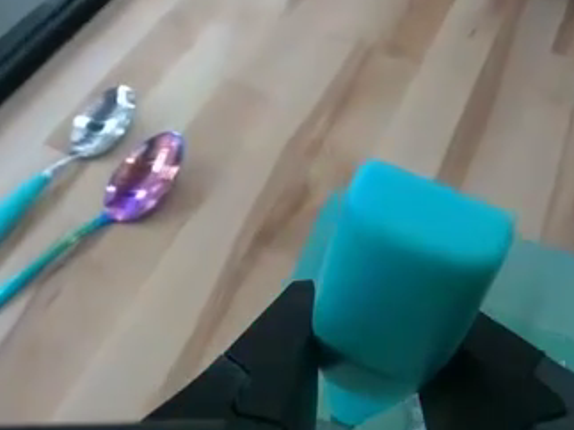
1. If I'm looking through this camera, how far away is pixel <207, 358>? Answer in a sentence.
Relative to the camera, pixel <207, 358> sits at a depth of 325 mm.
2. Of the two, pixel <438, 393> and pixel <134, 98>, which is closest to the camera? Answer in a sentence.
Comparing pixel <438, 393> with pixel <134, 98>, the nearer to the camera is pixel <438, 393>.
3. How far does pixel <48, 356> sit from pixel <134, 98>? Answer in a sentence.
distance from pixel <134, 98> to pixel <48, 356> is roughly 199 mm
